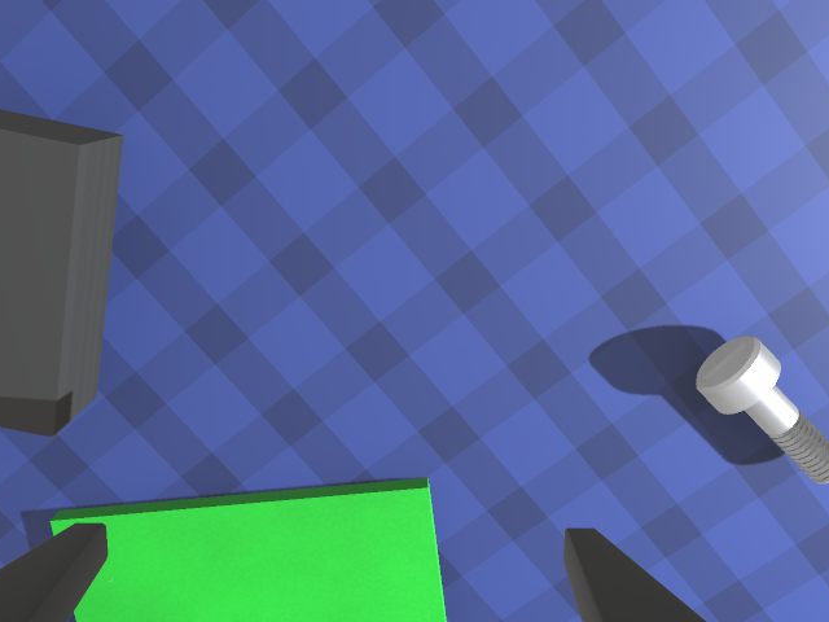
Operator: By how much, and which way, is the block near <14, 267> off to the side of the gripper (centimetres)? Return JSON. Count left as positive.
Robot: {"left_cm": 6.1}
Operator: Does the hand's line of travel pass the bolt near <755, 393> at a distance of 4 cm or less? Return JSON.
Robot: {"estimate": false}
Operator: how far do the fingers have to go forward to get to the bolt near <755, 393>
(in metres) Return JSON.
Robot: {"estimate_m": 0.044}
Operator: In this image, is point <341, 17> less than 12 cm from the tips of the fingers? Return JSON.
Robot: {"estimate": true}
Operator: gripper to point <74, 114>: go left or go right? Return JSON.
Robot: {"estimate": "left"}
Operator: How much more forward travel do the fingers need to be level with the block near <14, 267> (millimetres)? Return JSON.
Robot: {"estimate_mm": 43}
